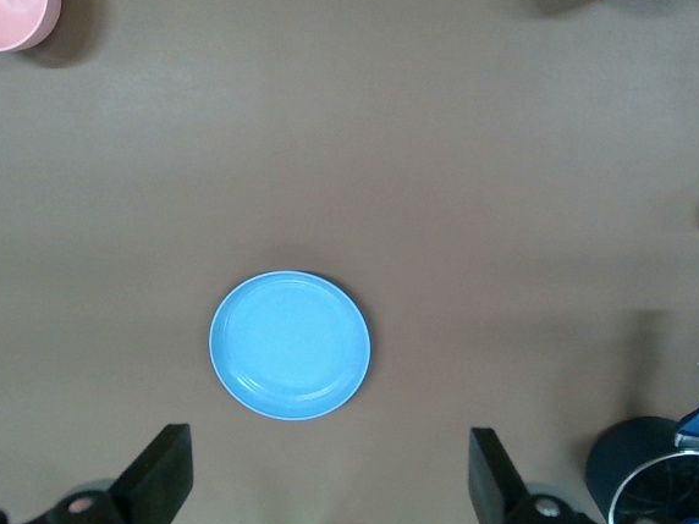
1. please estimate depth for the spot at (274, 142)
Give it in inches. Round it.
22 in
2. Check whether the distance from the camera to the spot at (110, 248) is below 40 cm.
nope
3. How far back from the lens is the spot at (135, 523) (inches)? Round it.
5 in
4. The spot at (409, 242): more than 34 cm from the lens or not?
yep
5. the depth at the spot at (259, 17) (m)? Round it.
0.52 m
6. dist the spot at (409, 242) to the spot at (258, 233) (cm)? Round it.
18 cm
